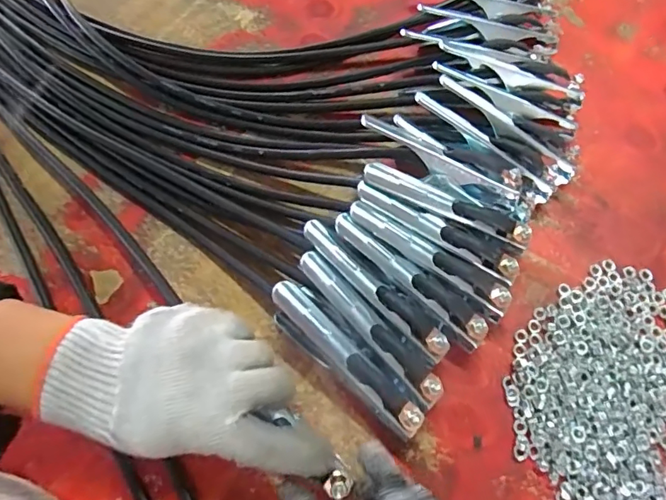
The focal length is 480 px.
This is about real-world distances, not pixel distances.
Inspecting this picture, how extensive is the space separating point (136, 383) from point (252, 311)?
0.375ft

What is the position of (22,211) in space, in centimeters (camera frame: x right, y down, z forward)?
(-27.5, -4.0, 48.4)

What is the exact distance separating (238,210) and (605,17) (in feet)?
1.37

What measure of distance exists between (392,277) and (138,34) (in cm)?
39.1

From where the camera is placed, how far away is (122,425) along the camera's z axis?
12.50 inches

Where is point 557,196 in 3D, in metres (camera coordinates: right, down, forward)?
(0.196, -0.047, 0.392)

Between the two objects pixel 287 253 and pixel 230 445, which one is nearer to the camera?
pixel 230 445

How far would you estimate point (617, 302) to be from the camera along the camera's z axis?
1.176 feet

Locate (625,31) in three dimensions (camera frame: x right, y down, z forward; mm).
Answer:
(302, -224, 432)

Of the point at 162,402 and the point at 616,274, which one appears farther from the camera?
the point at 616,274

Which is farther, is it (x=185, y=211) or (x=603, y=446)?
(x=185, y=211)

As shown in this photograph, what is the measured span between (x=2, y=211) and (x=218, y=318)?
0.28m

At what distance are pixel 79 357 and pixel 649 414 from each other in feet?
1.25

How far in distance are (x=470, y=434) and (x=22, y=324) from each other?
302mm

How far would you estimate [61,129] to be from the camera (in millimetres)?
500

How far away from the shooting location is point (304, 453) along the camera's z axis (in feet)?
1.02

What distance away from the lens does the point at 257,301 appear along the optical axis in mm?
420

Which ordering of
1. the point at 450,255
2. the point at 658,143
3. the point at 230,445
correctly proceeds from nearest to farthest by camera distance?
the point at 230,445, the point at 450,255, the point at 658,143

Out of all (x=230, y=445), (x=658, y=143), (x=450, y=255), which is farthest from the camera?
(x=658, y=143)

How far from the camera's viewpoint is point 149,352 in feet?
1.06

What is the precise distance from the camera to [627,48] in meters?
0.43

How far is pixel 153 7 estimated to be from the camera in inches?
21.04

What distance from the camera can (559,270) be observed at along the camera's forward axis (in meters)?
0.38
